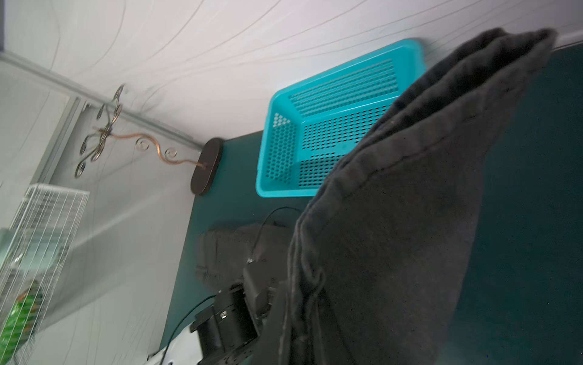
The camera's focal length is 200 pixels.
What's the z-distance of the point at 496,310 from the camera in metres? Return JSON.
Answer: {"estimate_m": 0.285}
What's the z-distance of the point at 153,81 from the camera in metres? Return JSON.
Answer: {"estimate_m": 0.552}
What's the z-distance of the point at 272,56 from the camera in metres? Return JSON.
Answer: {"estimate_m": 0.434}
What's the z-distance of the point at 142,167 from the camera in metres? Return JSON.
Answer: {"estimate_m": 0.733}
